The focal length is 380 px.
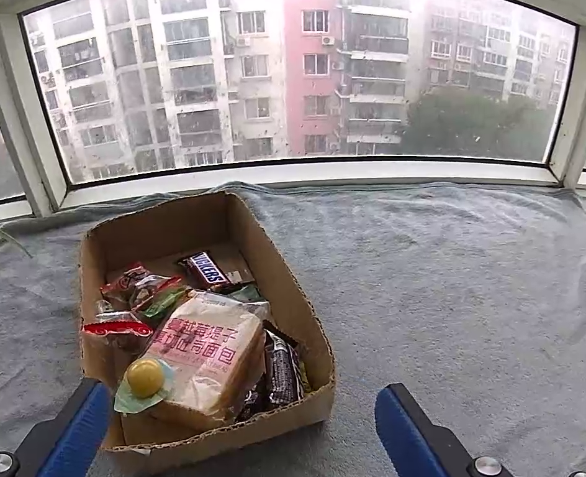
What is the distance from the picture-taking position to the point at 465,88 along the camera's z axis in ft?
1.69

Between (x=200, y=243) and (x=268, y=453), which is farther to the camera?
(x=200, y=243)

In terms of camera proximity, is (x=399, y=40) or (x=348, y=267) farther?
(x=399, y=40)

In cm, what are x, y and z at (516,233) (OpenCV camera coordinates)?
(31.5, -1.6, 47.3)

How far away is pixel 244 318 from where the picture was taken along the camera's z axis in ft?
0.94

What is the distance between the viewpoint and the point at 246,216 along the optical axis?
39.4 cm

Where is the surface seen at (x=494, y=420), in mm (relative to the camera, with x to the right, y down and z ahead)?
(178, 146, 268)

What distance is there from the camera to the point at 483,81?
50.8 cm

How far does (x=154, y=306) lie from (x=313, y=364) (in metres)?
0.15

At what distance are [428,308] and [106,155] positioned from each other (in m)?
0.47

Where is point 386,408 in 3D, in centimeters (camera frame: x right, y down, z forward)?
(2.8, 4.8, 10.1)

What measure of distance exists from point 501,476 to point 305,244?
383 mm

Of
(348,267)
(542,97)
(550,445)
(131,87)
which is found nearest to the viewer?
(550,445)

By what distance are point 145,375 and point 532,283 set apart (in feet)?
1.41

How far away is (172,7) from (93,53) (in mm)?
120

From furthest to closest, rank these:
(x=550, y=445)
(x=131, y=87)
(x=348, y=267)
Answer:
1. (x=131, y=87)
2. (x=348, y=267)
3. (x=550, y=445)

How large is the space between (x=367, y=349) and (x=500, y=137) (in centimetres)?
46.6

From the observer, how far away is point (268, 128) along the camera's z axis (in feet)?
1.71

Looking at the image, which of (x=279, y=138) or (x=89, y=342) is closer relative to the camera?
(x=89, y=342)

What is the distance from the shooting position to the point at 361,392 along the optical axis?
0.960 ft

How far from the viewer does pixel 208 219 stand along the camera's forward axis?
0.42m

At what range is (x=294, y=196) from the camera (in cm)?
52.1

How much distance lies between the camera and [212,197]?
41.1 cm
